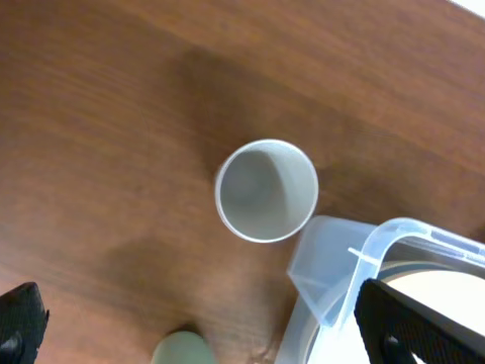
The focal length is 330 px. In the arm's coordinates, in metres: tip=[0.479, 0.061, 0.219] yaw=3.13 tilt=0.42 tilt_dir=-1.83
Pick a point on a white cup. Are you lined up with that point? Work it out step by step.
White cup: at (267, 188)
Where the gripper would land: (178, 205)
Offset right in the picture: about 0.087 m
Offset up in the picture: about 0.017 m
Picture right, in the arm's axes = (cos(yaw), sin(yaw)) = (cos(3.13), sin(3.13)) = (-1.000, 0.012)
Picture up, in the arm's axes = (-sin(yaw), cos(yaw)) = (-0.012, -1.000)
Move = offset right * picture right + offset up * picture up = 0.087 * (-1.000, 0.012) + 0.017 * (-0.012, -1.000) = (-0.087, -0.016) m
New position = tip + move = (0.479, 0.061) + (-0.087, -0.016) = (0.392, 0.045) m
Length of the move = sqrt((-0.087)^2 + (-0.016)^2) = 0.088 m
Lined up (within 0.02 m)? 0.088 >= 0.02, so no
